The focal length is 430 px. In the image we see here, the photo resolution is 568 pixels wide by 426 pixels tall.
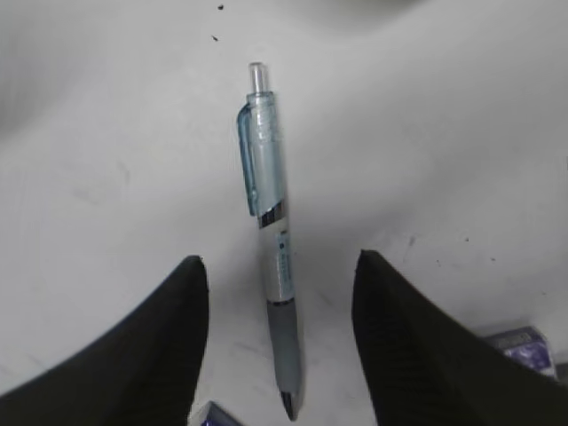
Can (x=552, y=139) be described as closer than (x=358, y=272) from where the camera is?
No

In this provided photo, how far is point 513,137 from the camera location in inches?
6.08

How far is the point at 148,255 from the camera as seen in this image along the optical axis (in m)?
0.17

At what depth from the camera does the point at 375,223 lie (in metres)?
0.16

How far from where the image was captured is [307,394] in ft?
0.58

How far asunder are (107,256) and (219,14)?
0.325 ft

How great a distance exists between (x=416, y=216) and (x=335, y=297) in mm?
44

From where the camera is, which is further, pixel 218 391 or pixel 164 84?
pixel 218 391

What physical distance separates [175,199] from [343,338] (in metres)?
0.09

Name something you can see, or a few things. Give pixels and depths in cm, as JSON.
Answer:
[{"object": "pen", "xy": [271, 231], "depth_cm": 16.3}]

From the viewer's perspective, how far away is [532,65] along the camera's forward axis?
0.15 meters

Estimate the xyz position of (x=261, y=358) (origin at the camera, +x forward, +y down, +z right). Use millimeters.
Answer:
(175, 65, -10)

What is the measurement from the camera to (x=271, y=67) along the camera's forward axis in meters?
0.15

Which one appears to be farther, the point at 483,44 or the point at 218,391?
the point at 218,391

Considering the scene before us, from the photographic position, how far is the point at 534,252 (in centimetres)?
16.2

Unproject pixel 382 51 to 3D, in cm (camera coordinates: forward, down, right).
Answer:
(15.1, -5.0, 3.3)

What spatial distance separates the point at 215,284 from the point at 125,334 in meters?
0.09

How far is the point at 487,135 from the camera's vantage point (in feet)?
0.51
